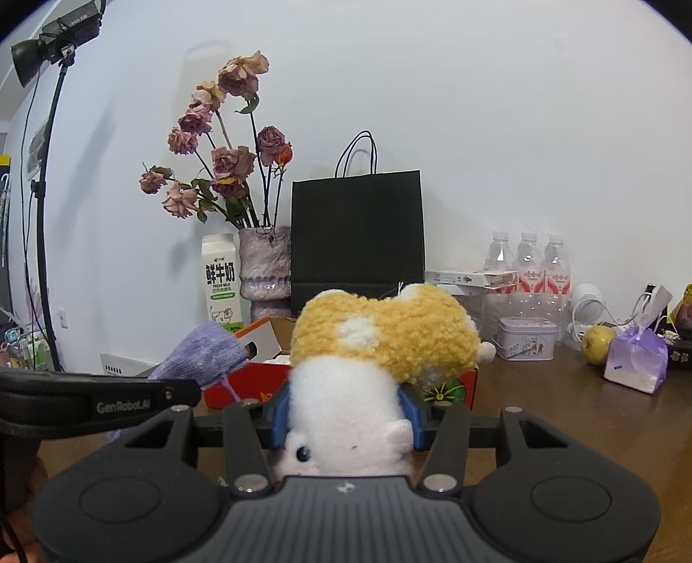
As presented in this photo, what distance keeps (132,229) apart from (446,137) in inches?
38.66

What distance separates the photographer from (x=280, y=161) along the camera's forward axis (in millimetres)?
471

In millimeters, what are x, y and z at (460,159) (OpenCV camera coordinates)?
(239, -323, 597)

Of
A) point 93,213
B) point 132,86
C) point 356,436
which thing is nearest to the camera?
point 356,436

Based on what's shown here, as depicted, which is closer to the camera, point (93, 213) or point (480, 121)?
point (480, 121)

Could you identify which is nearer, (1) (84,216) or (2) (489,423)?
(2) (489,423)

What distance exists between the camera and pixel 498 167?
57.7 cm

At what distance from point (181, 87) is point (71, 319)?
3.718 feet

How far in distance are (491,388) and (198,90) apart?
2.449 feet

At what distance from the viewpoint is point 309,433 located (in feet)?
0.342

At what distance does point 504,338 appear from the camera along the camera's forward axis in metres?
0.522

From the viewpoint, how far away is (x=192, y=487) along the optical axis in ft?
0.165

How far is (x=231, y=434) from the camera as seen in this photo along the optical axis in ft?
0.249

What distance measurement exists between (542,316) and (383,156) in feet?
1.554

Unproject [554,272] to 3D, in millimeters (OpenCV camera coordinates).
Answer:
(415, -79, 547)

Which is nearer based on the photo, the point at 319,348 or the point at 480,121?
the point at 319,348

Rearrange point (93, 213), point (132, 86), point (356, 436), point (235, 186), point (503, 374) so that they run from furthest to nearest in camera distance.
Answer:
point (93, 213) → point (132, 86) → point (235, 186) → point (503, 374) → point (356, 436)

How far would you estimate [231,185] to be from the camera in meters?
0.531

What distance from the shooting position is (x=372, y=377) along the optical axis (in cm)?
12.7

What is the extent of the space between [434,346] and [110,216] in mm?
1241

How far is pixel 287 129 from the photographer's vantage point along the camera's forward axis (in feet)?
2.232

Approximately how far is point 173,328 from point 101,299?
44.6cm

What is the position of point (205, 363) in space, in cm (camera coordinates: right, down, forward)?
(-9.9, 3.5, 20.6)
